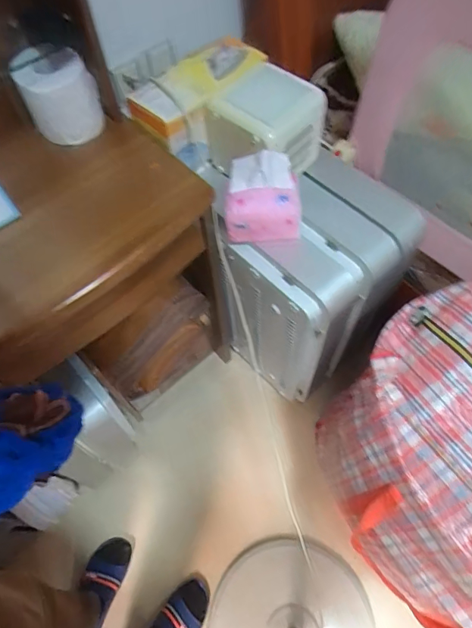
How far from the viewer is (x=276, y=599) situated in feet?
3.307

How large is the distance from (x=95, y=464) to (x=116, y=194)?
782mm

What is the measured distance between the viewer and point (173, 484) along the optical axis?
1.174 m

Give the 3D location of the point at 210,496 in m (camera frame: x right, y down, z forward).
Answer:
(-0.070, 0.495, 1.156)

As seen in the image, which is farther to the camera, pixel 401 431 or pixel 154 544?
pixel 154 544

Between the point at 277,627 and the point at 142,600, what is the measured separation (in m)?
0.325

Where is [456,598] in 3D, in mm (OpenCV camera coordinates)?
(346, 448, 671)

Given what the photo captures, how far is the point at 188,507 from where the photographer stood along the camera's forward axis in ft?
3.760

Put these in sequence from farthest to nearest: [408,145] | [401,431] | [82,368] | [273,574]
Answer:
[273,574] > [82,368] > [408,145] > [401,431]

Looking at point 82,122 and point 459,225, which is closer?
point 82,122

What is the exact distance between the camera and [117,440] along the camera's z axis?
998mm

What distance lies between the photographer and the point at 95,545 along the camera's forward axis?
1.081 metres

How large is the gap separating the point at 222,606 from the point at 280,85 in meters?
1.129

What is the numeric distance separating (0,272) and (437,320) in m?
0.707

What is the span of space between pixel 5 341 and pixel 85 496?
69.0cm

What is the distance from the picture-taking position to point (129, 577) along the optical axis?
3.435 feet

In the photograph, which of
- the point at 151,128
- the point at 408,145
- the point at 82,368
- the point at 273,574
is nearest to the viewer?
the point at 151,128

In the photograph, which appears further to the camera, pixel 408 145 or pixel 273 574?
pixel 273 574

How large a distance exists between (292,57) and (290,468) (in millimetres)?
1021

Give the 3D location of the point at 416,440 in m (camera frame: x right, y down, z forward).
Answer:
(0.286, 0.201, 0.678)

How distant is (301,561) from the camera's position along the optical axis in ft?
3.428

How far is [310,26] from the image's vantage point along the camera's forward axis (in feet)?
3.059

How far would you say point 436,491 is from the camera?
2.111ft
